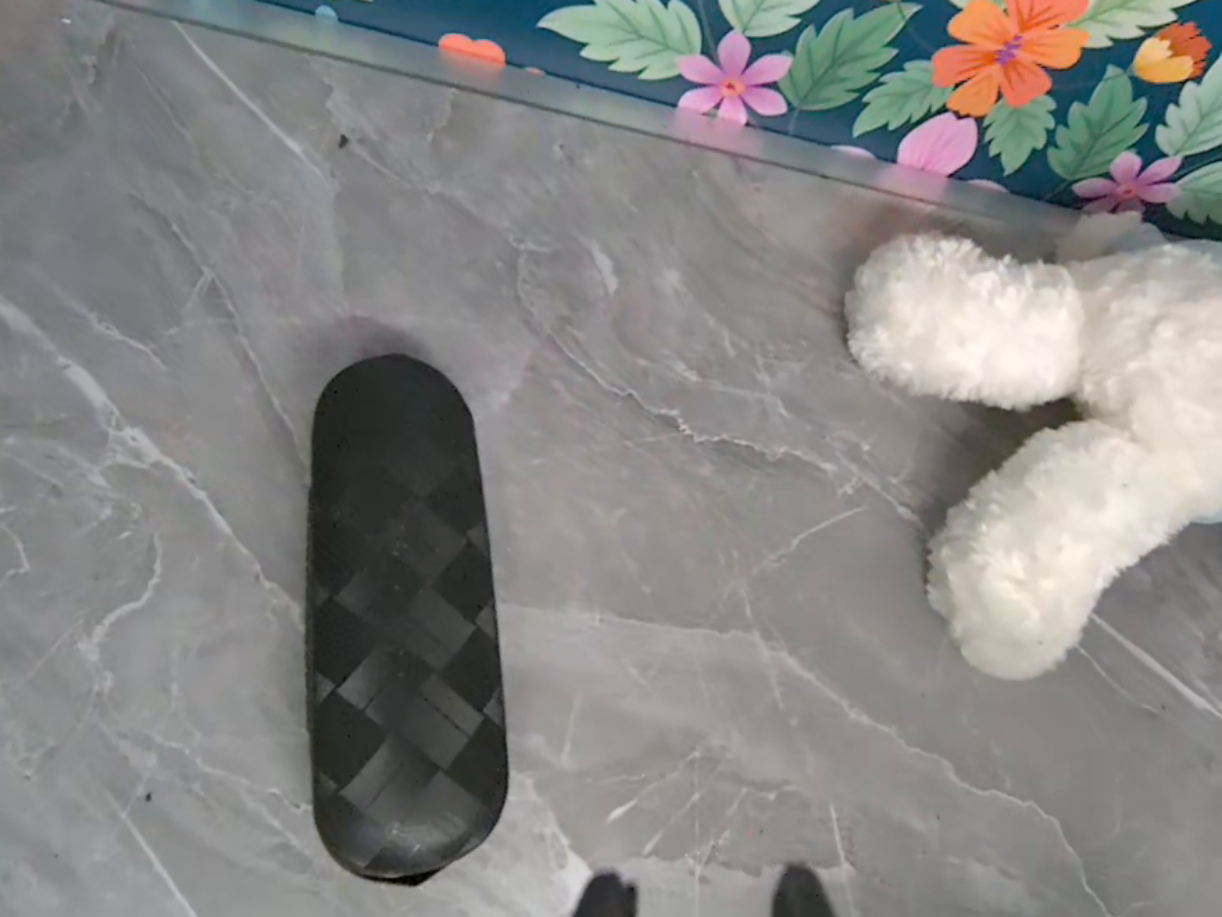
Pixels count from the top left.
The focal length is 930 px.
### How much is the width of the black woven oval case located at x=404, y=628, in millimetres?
58 millimetres

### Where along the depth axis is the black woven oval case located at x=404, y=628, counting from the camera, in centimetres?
29.9 centimetres

